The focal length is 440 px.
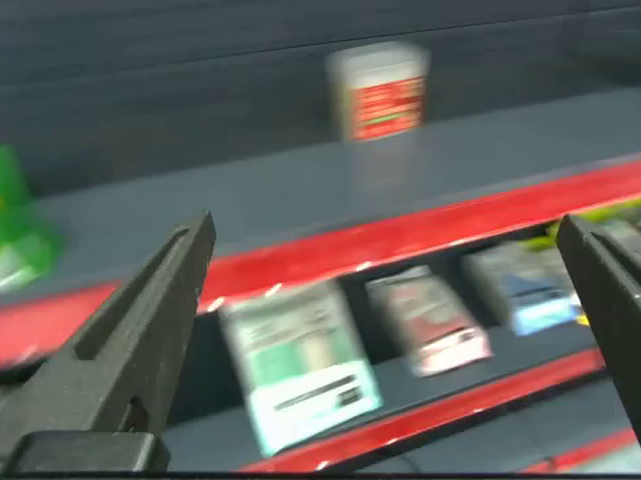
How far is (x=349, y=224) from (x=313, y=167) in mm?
103

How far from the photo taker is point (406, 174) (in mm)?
429

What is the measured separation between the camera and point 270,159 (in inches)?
19.08

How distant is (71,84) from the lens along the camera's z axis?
56.7 centimetres

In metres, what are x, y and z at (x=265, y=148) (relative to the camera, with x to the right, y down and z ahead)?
(-0.061, -0.103, 0.504)

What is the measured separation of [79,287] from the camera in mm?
363

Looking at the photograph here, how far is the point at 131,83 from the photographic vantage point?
0.579 metres

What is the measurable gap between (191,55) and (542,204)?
45.9 centimetres

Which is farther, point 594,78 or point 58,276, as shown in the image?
point 594,78

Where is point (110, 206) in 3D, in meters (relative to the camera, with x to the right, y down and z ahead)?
(-0.204, -0.033, 0.445)

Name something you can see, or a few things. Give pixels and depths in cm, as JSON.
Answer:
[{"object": "tub", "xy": [379, 91], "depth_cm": 46.0}]

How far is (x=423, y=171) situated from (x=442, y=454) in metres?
0.822

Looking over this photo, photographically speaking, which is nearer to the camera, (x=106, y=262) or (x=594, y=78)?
(x=106, y=262)

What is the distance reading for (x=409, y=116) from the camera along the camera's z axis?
0.488 meters

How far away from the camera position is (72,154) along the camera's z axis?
0.537 metres

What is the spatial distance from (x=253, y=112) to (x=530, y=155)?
0.343 m

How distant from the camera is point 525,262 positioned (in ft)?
2.742

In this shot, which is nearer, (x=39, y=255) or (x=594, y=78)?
(x=39, y=255)
